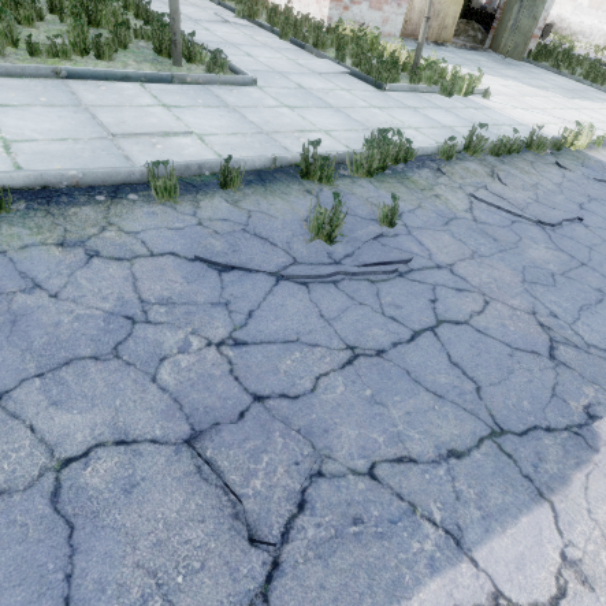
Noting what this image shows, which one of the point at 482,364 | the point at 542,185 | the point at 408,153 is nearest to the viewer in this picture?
the point at 482,364

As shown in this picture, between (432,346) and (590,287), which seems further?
(590,287)

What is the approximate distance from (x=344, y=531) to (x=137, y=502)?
100cm

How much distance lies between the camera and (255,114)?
22.4ft

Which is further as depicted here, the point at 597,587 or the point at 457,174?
the point at 457,174

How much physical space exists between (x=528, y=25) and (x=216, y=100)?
1592 cm

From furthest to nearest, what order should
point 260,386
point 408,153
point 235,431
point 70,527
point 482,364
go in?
point 408,153 > point 482,364 > point 260,386 > point 235,431 > point 70,527

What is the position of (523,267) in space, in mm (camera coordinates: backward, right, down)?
(-4527, 2378, -377)

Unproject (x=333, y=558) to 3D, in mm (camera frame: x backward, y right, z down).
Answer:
(-2011, 148, 1217)

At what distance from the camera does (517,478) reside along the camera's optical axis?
97.7 inches

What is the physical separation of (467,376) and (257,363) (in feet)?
4.99

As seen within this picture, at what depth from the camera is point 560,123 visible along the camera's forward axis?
1052 cm

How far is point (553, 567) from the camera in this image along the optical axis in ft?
6.86

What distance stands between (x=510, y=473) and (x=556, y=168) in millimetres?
6893

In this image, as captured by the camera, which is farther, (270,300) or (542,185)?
(542,185)

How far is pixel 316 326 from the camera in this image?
3292 mm

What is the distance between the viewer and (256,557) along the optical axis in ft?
6.50

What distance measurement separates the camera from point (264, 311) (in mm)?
3338

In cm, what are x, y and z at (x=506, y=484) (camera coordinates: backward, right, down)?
(-243, 121, 108)

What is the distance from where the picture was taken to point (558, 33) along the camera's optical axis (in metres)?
38.1

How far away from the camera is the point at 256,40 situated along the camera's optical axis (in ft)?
36.4

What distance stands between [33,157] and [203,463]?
381 centimetres

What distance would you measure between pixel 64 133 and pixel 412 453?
4985 mm
